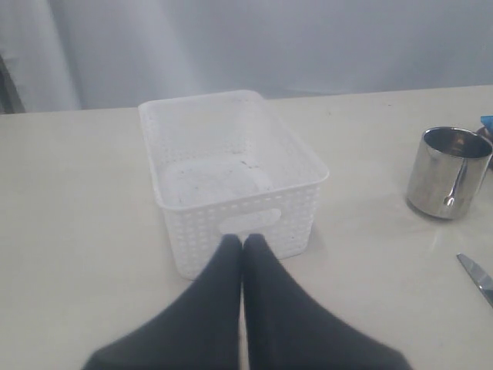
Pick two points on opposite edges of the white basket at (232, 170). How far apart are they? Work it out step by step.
Real span ~ 14.5 cm
Opposite edges: (154, 194), (317, 156)
Span in pixels = sqrt((317 - 154)**2 + (194 - 156)**2) = 167 px
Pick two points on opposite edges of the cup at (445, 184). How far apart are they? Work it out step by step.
Real span ~ 9.8 cm
Opposite edges: (435, 217), (462, 129)
Span in pixels = sqrt((462 - 435)**2 + (217 - 129)**2) = 92 px
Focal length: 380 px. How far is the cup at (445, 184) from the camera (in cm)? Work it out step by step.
Distance = focal length * real span / span in pixels = 380 * 9.8 / 92 = 40.5 cm
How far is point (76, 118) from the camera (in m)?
0.631
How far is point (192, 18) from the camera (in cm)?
76.1
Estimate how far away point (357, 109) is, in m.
0.651
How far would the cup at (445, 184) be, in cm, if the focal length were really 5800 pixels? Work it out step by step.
Distance = focal length * real span / span in pixels = 5800 * 9.8 / 92 = 617.8 cm
